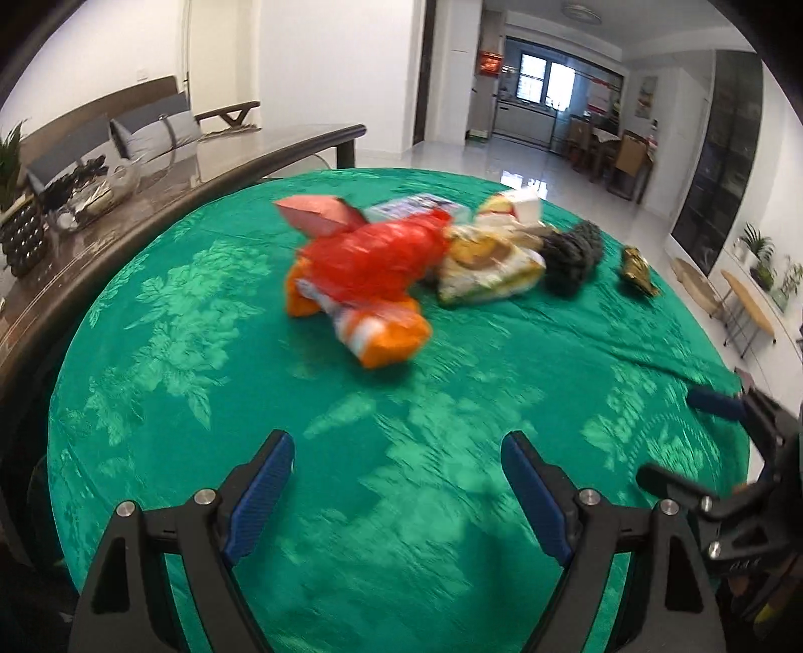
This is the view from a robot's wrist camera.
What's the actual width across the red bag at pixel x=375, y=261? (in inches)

Around 1.6 in, I'd say.

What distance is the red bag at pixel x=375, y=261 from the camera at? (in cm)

It's roughly 13.7 cm from the lens.

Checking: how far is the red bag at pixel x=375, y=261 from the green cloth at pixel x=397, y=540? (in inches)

Roughly 4.8 in in a straight line.

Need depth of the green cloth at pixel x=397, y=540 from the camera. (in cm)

Estimated at 10.7 cm.

